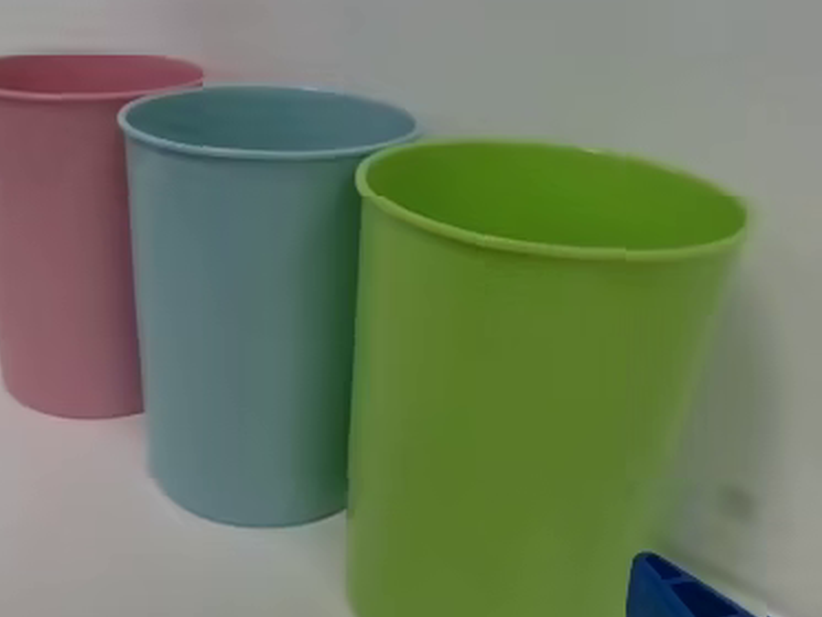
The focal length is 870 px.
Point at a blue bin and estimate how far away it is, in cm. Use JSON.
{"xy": [243, 236], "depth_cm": 42.0}
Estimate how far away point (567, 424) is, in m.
0.338
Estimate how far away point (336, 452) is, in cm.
49.3
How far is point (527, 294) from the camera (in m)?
0.312
